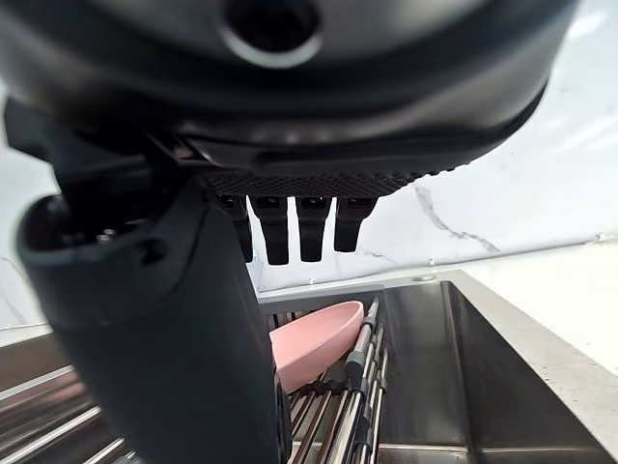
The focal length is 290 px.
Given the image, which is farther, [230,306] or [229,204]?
[229,204]

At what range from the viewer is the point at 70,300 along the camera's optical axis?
4.5cm

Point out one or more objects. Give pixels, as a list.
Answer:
- plate [315,343]

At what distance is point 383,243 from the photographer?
1.606 ft

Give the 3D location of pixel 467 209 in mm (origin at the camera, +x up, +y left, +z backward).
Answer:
(52, -240, -434)

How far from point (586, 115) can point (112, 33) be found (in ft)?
1.708

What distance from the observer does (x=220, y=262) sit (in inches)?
2.38

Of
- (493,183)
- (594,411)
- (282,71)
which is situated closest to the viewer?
(282,71)

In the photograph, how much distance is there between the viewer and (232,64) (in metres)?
0.048

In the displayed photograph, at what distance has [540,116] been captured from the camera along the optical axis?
382 millimetres

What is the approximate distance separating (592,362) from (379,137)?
0.095 meters

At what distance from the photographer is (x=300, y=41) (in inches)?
1.82

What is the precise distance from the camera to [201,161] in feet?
0.201

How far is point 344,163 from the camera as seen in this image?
0.067m

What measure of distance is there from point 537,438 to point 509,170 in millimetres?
408

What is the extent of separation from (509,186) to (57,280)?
1.629 feet

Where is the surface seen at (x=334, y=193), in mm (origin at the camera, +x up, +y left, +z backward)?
(15, -8, -86)
